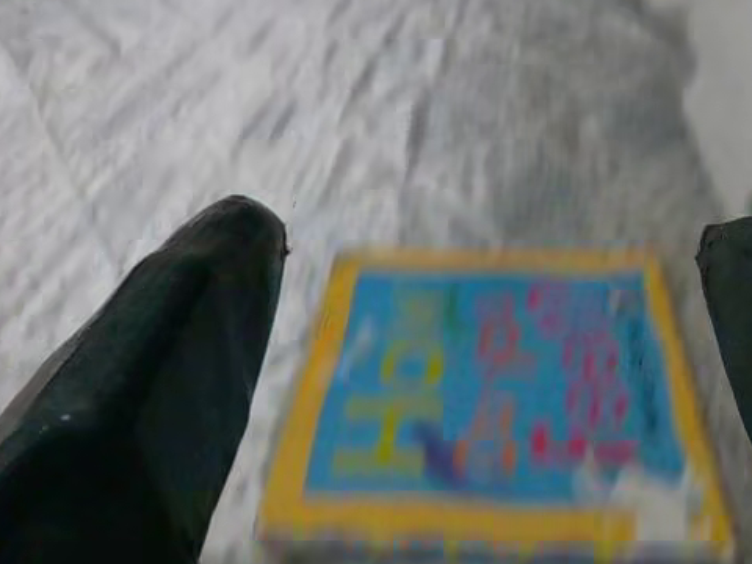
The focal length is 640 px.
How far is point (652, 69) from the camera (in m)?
0.556
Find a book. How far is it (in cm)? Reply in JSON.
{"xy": [494, 406], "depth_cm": 30.3}
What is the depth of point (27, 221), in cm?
47.4
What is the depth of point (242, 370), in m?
0.083
